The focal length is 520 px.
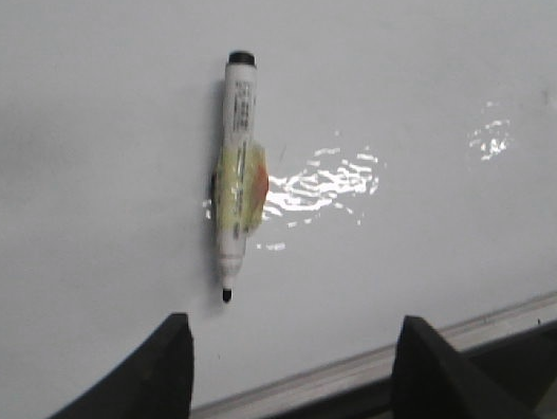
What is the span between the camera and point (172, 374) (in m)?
0.093

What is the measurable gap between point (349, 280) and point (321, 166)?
69mm

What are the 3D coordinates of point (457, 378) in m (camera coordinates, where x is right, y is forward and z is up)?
(0.030, 0.087, -0.028)

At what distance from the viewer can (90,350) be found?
278 millimetres

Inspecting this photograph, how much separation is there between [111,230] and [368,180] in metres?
0.144

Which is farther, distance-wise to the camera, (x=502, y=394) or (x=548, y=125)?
(x=548, y=125)

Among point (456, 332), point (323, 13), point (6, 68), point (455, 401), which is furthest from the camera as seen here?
point (456, 332)

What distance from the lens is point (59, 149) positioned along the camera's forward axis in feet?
0.877

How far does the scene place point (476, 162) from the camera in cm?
31.3

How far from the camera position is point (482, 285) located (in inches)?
12.66

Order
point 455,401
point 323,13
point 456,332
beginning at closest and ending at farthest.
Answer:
1. point 455,401
2. point 323,13
3. point 456,332

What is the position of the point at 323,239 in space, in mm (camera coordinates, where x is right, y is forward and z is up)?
(26, 299, -17)

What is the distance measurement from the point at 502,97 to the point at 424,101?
2.02 inches

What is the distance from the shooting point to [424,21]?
298 mm

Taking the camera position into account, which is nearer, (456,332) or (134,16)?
(134,16)

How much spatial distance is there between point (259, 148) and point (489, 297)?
173 millimetres

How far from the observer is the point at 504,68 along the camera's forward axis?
1.021 feet

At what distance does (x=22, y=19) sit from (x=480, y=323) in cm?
30.4

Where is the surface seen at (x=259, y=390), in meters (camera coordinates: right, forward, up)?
(-0.011, 0.298, -0.103)

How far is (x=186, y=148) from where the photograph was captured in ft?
0.916

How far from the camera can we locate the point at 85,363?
0.912ft

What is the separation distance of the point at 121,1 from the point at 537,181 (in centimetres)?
26.3

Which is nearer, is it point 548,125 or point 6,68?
point 6,68
